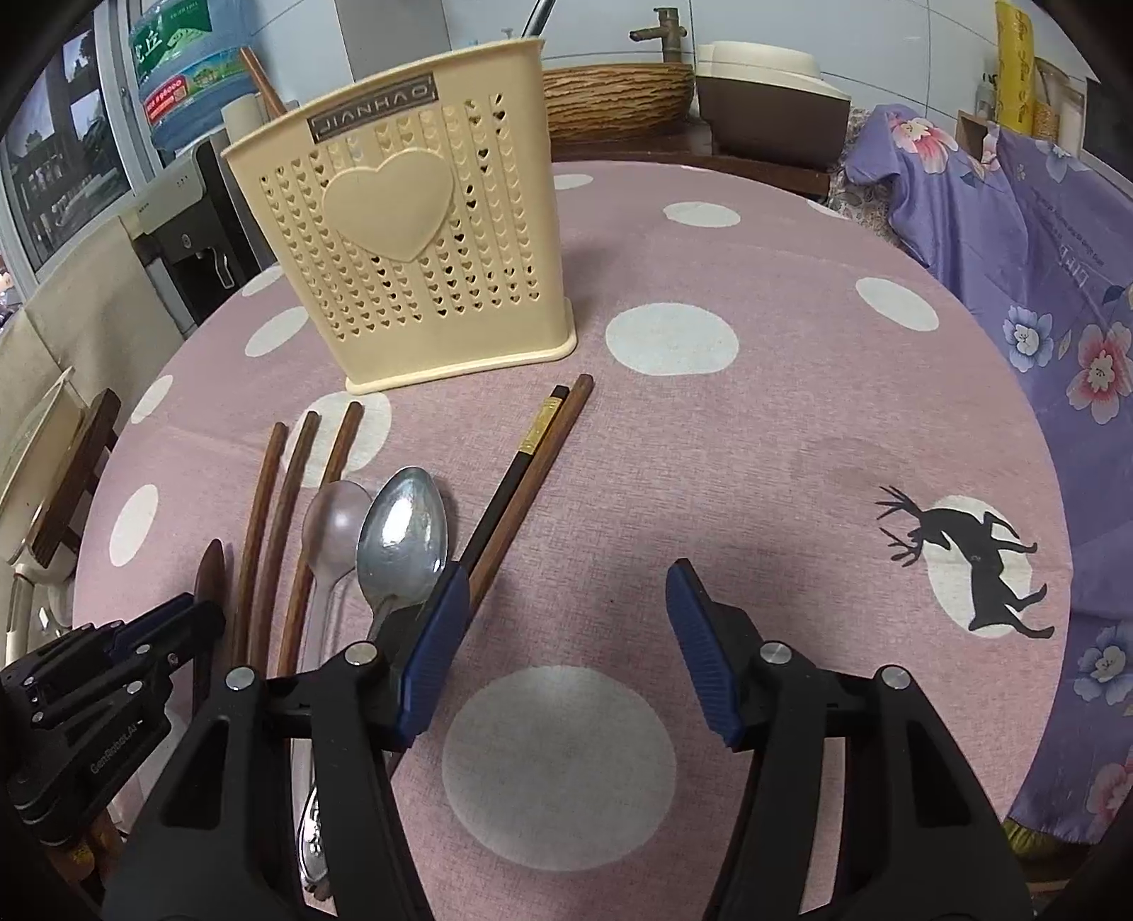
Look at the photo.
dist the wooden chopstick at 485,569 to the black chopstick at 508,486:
3.6 centimetres
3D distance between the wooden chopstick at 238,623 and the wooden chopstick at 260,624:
1.3 centimetres
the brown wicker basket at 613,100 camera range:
49.5 centimetres
